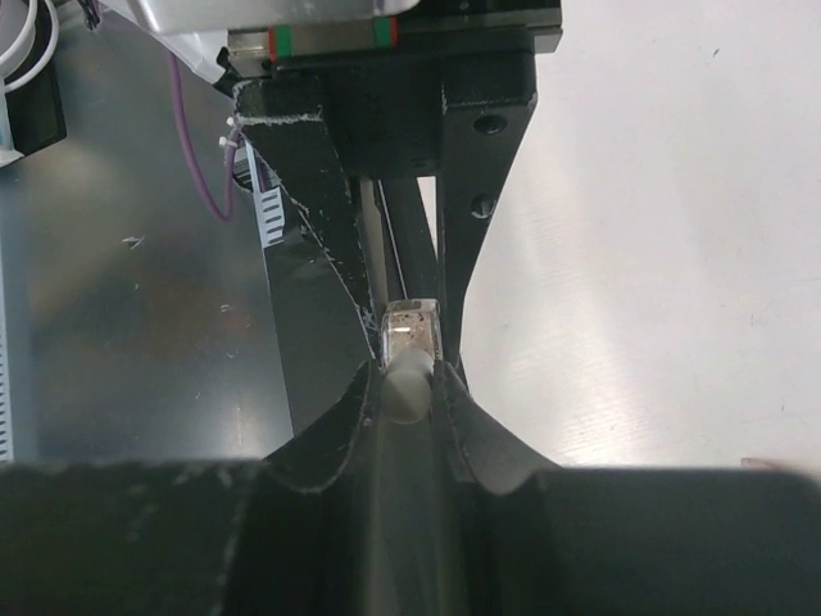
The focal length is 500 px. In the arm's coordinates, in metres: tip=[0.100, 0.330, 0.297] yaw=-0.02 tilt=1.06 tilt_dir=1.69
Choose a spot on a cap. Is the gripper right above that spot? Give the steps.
Cap: pixel (409, 389)
Going straight down, the gripper lands at: (407, 373)
Gap right in the image ~ 0.001 m
Gap up in the image ~ -0.005 m
Image right, in the arm's axes = (cos(yaw), sin(yaw)) = (cos(-0.02), sin(-0.02)) = (1.000, -0.020)
Image up, in the arm's axes = (-sin(yaw), cos(yaw)) = (0.020, 1.000)
Move = gap right * image right + gap up * image up = 0.001 * (1.000, -0.020) + (-0.005) * (0.020, 1.000) = (0.001, -0.005) m
New position = tip + move = (0.100, 0.330) + (0.001, -0.005) = (0.101, 0.325) m
Length of the move = sqrt(0.001**2 + (-0.005)**2) = 0.005 m
Lined up (within 0.02 m)? 0.005 < 0.02, so yes
